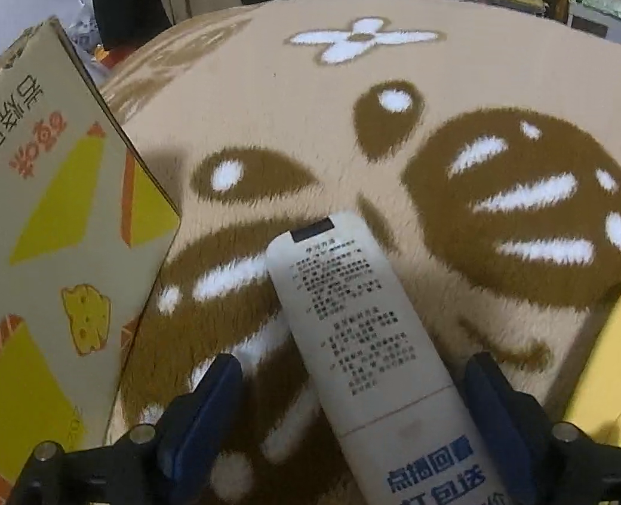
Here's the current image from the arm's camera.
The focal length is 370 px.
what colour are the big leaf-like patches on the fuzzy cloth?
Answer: They're brown with white streaks.
How far is the white remote control located at 384,380 from the spot at pixel 612,31 (centimeters)?
Answer: 107.6 centimetres.
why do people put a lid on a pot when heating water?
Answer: It keeps the heat in so the water boils faster.
What is the distance between the spot at pixel 59,257 and the spot at pixel 381,131, measured point to point (centimeters)?
Answer: 14.7 centimetres.
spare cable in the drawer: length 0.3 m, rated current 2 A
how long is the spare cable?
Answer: 0.3 m
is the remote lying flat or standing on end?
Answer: It's lying flat on the cloth.
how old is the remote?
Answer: Can't tell from the photo.
